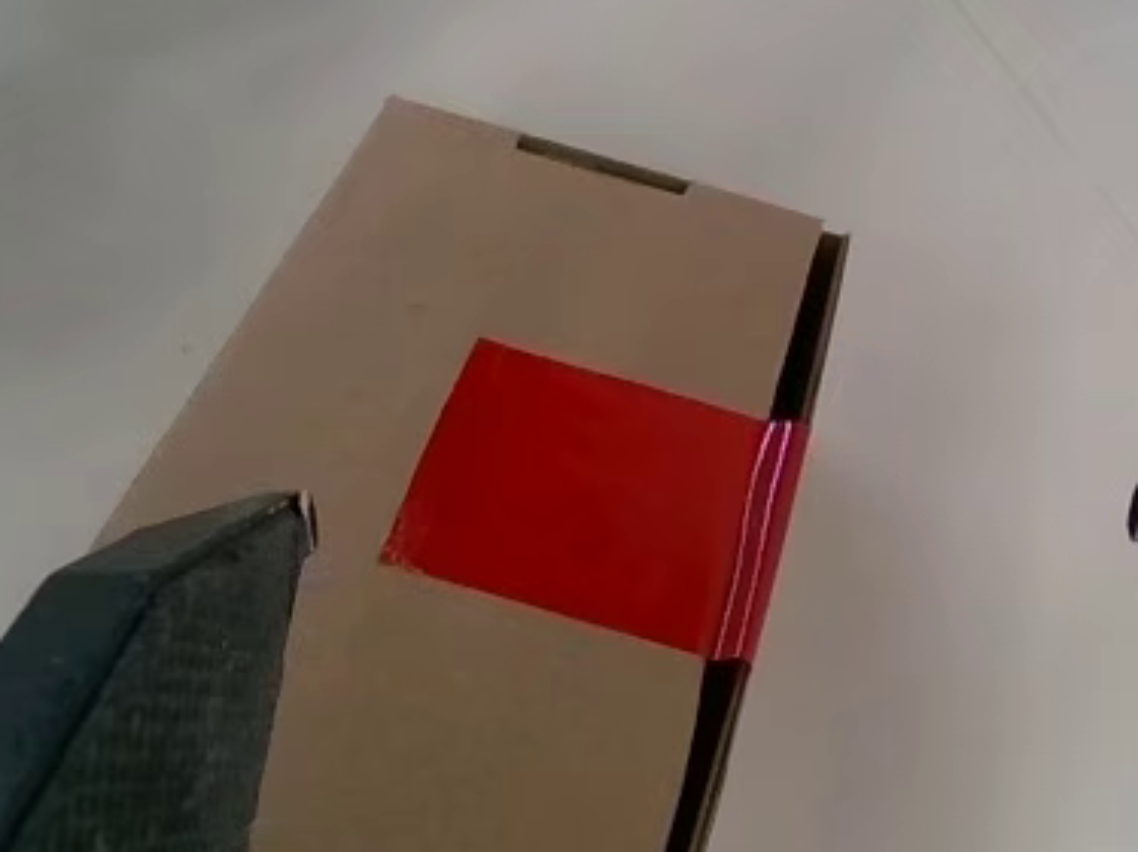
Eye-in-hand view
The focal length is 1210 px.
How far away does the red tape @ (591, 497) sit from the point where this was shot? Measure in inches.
7.2 in

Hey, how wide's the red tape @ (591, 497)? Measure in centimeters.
5.3 cm

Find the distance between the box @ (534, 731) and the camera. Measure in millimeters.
158 mm

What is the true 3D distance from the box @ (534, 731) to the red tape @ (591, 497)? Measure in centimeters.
3.8 cm

